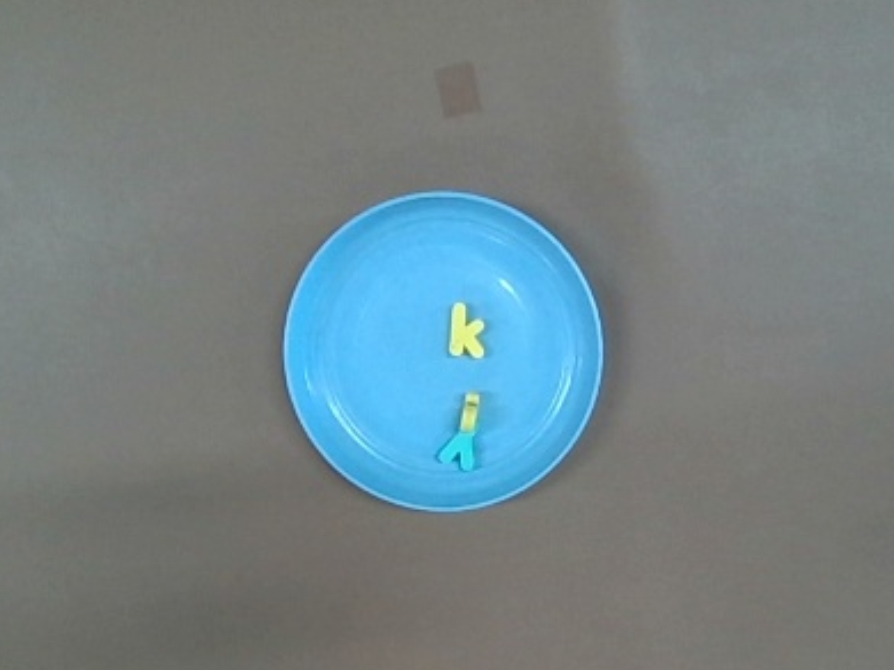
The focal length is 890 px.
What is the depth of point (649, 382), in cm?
57.1
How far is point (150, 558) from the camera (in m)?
0.607
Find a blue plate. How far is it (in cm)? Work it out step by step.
Pixel: (377, 379)
Edges: (443, 193), (443, 510)
Apparent size = 510 - 193 = 317 px
True size: about 19.7 cm
Distance = focal length * true size / apparent size = 890 * 19.7 / 317 = 55.3 cm
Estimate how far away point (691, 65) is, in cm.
53.8
